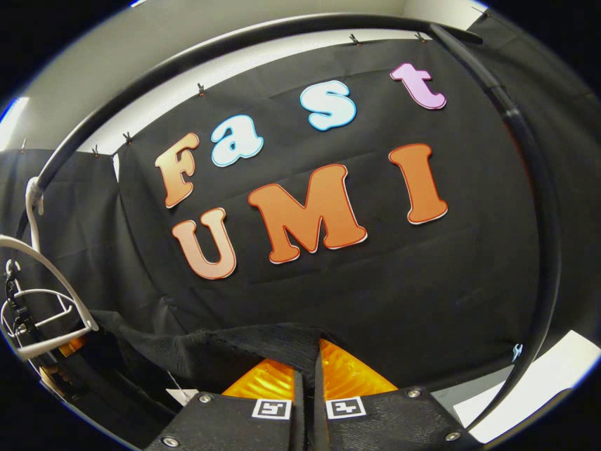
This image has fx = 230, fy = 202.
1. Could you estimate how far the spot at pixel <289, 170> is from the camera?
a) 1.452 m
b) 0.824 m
b
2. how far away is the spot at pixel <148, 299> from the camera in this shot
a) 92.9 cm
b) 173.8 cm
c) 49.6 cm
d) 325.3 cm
a
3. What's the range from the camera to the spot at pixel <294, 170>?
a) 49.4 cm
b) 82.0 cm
b
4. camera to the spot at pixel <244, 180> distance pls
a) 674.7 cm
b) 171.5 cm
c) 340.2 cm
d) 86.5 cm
d
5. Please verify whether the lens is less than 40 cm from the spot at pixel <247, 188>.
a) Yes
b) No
b
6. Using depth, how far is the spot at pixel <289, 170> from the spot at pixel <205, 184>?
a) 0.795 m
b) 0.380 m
b
